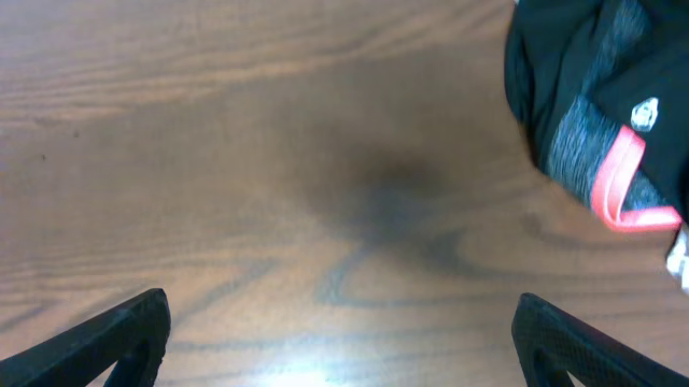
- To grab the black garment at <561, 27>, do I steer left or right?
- right
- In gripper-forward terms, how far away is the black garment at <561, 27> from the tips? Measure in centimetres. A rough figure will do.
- 27 centimetres
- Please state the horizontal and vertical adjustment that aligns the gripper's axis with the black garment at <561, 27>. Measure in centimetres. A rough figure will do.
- right: 19 centimetres, then up: 8 centimetres
